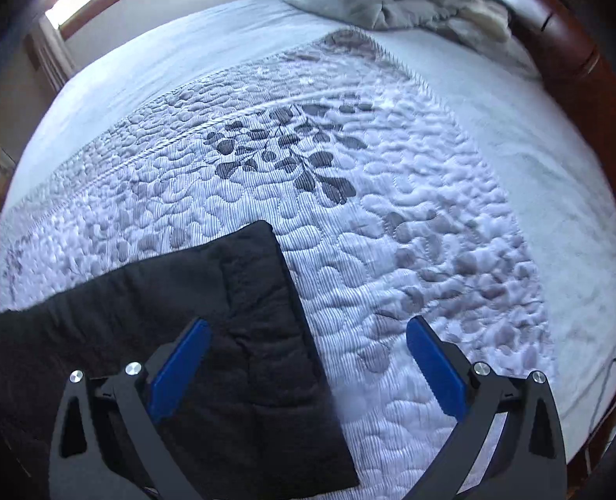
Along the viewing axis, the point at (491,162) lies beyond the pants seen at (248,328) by 69 millimetres.
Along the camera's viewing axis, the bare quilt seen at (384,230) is 176 millimetres out.
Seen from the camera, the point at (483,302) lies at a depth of 150 millimetres.
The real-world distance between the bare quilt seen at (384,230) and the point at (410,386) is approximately 116 millimetres.
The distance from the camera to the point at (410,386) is 134 millimetres.
